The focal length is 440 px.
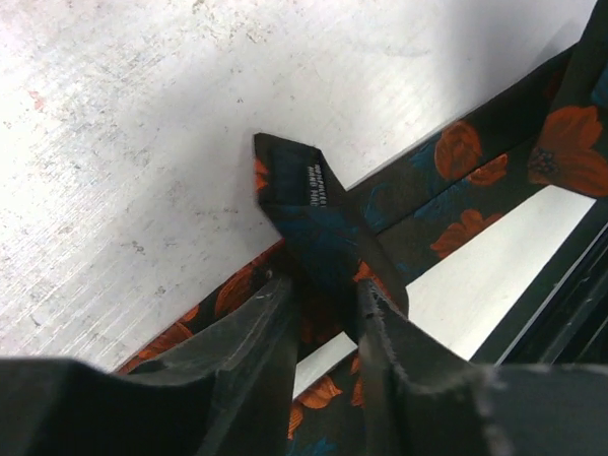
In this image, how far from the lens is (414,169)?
162mm

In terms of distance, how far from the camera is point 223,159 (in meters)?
0.139

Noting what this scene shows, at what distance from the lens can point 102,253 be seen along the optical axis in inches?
5.16

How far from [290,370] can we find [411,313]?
6.8 cm

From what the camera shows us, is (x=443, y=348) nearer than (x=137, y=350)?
Yes

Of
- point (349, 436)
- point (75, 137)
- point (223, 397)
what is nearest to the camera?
point (223, 397)

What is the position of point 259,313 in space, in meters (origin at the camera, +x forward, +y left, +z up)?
(0.107, 0.010, -0.021)

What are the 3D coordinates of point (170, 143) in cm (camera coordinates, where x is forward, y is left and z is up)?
(13.3, 3.9, 2.5)

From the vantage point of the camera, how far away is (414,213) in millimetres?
162

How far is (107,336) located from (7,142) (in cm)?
5.9

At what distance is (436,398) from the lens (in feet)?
0.122

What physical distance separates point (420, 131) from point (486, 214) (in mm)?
44

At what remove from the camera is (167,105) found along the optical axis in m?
0.131

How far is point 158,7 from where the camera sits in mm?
126

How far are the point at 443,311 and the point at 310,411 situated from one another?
70mm

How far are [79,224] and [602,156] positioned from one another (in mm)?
144

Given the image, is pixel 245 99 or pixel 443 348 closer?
pixel 443 348

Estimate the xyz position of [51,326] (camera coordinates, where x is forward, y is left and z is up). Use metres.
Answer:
(0.129, 0.071, -0.028)

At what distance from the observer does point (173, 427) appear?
0.051m

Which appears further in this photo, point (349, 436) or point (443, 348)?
point (349, 436)

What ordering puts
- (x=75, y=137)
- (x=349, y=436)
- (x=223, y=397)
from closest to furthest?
(x=223, y=397) → (x=75, y=137) → (x=349, y=436)

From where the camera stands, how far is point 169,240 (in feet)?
0.450

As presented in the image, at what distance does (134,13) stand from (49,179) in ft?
0.166
